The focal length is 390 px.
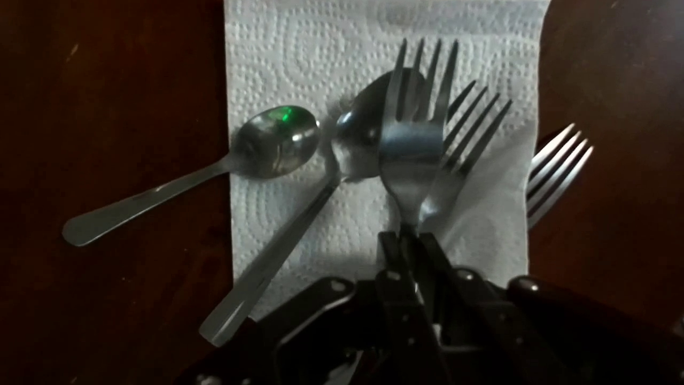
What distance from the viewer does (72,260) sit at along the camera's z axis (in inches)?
7.50

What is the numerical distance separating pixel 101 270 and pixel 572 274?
232mm

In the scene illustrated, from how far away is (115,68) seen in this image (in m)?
0.18

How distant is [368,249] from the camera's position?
0.18 meters

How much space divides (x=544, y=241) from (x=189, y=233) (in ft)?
0.57

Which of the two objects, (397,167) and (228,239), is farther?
(228,239)

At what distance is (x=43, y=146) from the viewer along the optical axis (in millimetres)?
182

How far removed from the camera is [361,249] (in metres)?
0.18

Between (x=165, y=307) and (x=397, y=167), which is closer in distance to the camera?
(x=397, y=167)

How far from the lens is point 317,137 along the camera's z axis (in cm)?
17.2

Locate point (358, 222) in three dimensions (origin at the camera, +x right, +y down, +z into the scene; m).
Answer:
(0.007, 0.012, 0.180)

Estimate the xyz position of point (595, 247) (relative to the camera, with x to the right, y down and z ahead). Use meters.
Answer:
(0.124, 0.026, 0.193)

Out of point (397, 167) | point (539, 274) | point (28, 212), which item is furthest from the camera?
point (28, 212)

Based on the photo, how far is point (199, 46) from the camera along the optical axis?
177 mm

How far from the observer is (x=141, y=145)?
0.600ft

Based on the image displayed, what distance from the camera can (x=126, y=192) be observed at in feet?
0.61

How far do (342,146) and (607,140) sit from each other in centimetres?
12.7

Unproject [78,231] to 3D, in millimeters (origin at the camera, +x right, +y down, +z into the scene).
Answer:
(-126, 17, 187)

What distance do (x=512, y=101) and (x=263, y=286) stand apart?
13.4cm

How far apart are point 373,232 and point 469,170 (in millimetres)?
51

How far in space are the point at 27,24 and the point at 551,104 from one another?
0.786ft

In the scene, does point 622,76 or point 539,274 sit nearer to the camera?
point 539,274

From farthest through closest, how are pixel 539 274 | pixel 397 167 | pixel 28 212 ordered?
pixel 28 212
pixel 397 167
pixel 539 274
